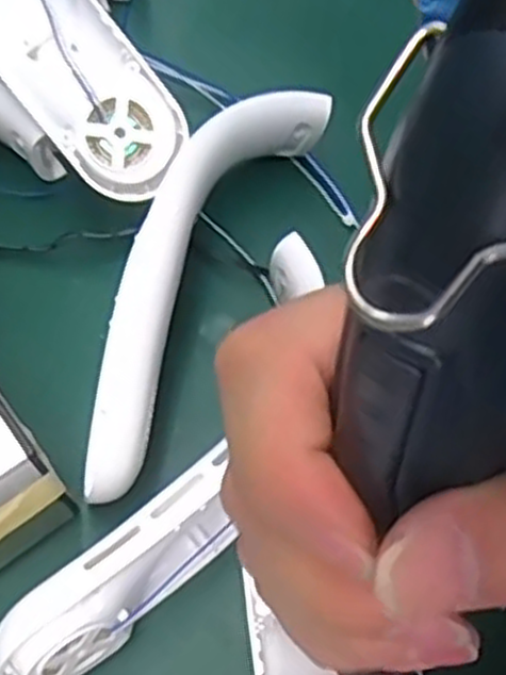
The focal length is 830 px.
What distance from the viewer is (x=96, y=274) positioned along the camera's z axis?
37.6 cm

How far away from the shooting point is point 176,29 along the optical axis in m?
0.457

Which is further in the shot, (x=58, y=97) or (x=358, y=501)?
(x=58, y=97)

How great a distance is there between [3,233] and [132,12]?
153 mm

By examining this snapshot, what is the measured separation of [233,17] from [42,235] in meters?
0.165

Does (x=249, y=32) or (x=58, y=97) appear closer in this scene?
(x=58, y=97)

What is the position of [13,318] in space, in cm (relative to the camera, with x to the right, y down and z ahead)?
(-10.7, -0.8, 36.9)

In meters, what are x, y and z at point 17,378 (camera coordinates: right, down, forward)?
(-0.103, 0.018, 0.359)

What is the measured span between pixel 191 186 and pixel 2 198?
0.101m

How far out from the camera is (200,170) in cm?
35.9

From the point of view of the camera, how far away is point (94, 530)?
33.2cm

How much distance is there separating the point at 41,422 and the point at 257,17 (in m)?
0.245

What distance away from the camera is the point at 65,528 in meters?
0.327

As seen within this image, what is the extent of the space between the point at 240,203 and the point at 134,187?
2.11 inches

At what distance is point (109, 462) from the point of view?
31.0 cm

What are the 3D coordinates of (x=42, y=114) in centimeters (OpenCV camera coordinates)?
(-9.0, -9.4, 36.1)

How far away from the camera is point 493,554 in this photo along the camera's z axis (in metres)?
0.131

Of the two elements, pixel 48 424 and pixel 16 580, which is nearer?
pixel 16 580

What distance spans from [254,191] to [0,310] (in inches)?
5.09

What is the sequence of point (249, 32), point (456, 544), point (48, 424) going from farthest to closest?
1. point (249, 32)
2. point (48, 424)
3. point (456, 544)

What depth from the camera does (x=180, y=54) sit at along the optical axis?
1.475 ft

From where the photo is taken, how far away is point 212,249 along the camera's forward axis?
1.270 feet

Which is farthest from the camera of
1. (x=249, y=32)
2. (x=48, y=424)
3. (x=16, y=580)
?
(x=249, y=32)
